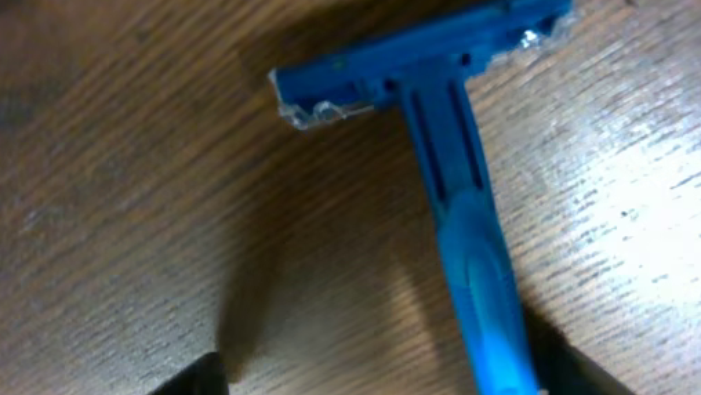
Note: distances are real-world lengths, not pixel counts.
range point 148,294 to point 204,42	2.0 inches
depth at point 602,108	2.8 inches
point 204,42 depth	2.8 inches
